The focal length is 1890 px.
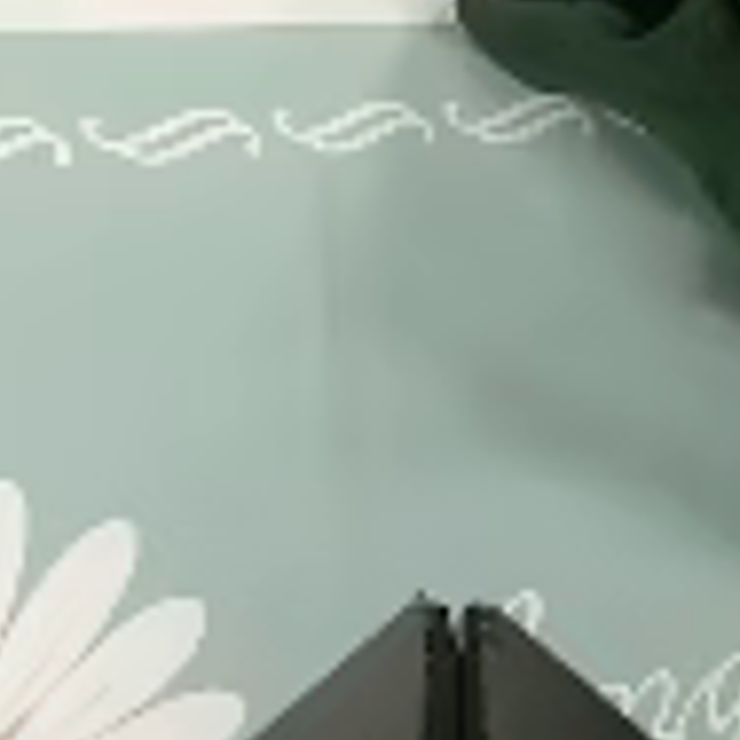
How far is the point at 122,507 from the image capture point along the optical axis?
13.21 inches

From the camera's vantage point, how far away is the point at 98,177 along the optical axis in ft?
1.09

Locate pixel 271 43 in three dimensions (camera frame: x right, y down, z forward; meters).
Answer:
(-0.018, -0.059, 0.343)

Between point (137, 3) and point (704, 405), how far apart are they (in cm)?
14.0

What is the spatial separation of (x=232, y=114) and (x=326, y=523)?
0.252 ft

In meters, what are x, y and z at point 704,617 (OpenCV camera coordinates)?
(0.069, 0.051, 0.388)

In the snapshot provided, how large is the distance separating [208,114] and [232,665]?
9.9cm

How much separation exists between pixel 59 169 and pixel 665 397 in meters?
0.13

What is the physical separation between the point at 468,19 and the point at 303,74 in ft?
0.12

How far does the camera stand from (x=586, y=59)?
14.09 inches

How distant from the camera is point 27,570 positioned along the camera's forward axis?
32.9 cm

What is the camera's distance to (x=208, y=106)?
33.9 centimetres

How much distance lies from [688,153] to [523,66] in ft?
0.13

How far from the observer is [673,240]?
0.38 metres

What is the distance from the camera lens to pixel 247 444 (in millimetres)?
345

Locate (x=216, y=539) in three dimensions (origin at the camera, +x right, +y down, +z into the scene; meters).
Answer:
(-0.028, 0.031, 0.343)

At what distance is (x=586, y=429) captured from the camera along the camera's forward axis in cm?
37.4

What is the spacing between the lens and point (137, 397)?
336 millimetres
